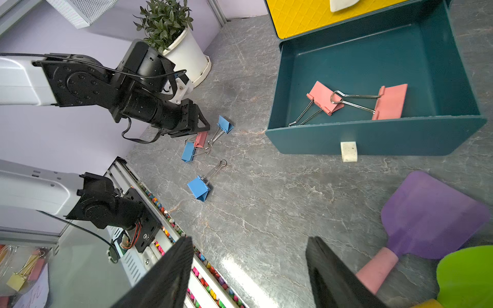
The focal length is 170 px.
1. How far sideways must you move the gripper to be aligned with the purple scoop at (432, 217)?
21.8cm to the right
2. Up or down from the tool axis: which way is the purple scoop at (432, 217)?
down
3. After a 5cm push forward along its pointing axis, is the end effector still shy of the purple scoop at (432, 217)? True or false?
true
